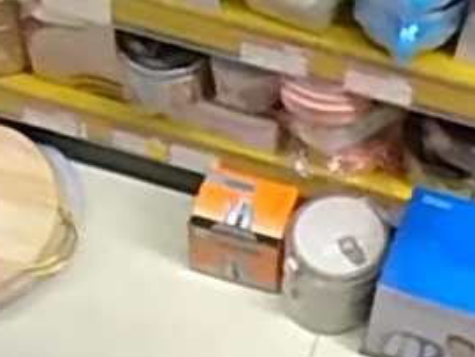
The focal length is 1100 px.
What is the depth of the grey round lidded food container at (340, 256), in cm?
154.8
